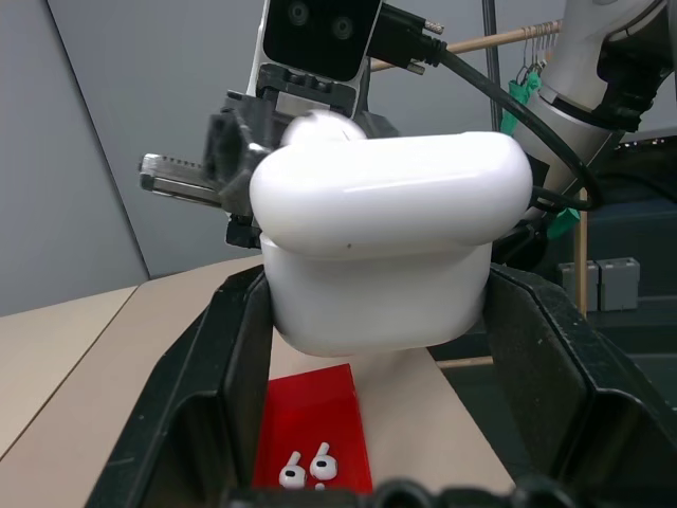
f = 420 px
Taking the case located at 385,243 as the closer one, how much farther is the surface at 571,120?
approx. 18.8 cm

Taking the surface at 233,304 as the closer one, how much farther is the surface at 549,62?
approx. 18.8 cm

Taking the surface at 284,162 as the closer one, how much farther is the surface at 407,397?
approx. 24.9 cm

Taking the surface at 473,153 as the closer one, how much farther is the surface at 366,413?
approx. 24.4 cm

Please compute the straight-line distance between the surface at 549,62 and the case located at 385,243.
approx. 26.5 cm

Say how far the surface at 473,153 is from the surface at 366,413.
approx. 28.0 cm

